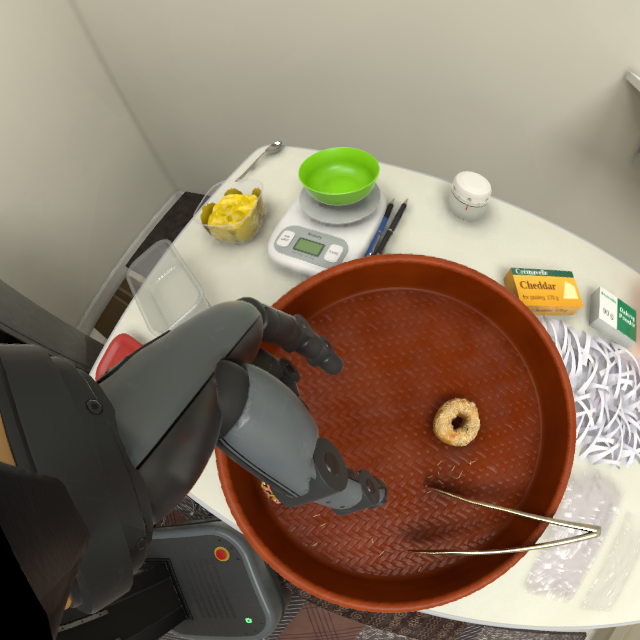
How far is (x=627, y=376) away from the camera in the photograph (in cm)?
26.0

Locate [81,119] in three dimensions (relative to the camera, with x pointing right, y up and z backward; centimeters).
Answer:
(-106.9, 89.9, -81.6)

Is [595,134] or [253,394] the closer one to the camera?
[253,394]

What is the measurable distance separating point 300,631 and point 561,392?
1179 mm

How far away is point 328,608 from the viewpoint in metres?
0.431

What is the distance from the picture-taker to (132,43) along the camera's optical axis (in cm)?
62.8

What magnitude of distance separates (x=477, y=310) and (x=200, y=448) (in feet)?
1.221

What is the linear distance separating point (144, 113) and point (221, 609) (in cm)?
196.3

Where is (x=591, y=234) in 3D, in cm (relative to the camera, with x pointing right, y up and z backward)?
(80.9, 25.5, -60.4)

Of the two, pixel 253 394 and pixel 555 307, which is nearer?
pixel 253 394

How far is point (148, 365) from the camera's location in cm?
6.7

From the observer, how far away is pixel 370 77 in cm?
58.6

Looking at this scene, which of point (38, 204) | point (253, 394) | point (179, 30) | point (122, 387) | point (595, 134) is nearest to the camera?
point (122, 387)

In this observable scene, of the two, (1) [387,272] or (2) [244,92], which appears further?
(2) [244,92]

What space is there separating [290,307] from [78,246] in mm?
1425

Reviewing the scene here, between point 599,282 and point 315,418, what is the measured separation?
502 millimetres

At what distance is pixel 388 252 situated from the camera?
409 mm

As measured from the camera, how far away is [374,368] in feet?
1.117

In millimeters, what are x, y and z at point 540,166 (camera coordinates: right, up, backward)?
(573, 399, -556)

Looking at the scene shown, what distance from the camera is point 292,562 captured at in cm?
23.3

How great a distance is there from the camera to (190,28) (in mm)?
559

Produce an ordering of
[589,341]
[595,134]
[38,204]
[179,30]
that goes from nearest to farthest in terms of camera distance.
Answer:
1. [589,341]
2. [595,134]
3. [179,30]
4. [38,204]

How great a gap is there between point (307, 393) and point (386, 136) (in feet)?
2.511
